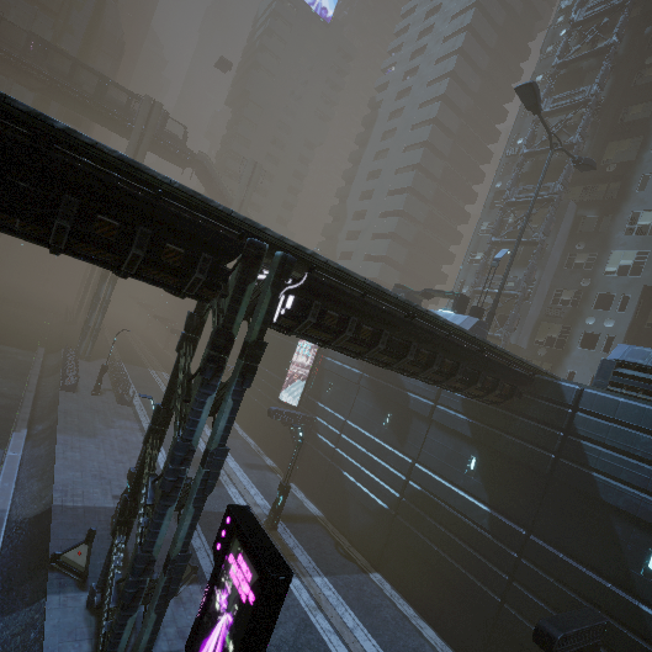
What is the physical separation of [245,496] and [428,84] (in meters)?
55.0

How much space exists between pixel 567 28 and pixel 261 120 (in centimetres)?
4761

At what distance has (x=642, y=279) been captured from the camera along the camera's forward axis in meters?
27.8

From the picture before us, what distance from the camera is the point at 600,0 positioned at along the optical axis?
113ft

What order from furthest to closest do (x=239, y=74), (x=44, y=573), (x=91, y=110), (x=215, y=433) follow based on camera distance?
(x=239, y=74) → (x=91, y=110) → (x=44, y=573) → (x=215, y=433)

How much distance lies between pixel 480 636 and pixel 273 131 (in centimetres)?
7422

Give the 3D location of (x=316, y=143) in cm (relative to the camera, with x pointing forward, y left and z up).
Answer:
(7595, 208, 3419)

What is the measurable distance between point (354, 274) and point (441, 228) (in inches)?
1890

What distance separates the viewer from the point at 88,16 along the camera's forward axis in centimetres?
5402

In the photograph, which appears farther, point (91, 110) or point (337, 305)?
point (91, 110)

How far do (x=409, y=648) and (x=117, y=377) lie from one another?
28852 millimetres

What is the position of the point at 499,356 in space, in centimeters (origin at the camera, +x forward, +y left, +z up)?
(1674, -721, -133)

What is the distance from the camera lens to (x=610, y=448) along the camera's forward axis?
14.3m

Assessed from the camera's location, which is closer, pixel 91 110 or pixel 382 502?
pixel 382 502

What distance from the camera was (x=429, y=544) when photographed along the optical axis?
18.1 meters

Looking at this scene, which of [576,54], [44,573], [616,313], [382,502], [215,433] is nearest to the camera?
[215,433]

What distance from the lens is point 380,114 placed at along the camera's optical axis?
60.5 metres

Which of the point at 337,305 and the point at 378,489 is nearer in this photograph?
the point at 337,305

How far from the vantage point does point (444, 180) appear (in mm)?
52814

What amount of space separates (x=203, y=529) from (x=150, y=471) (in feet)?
28.8

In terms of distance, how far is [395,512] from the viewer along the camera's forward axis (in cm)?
2025

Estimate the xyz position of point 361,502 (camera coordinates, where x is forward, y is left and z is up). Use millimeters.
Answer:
(21928, -1968, -9988)

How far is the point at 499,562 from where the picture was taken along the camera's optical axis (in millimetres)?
15605
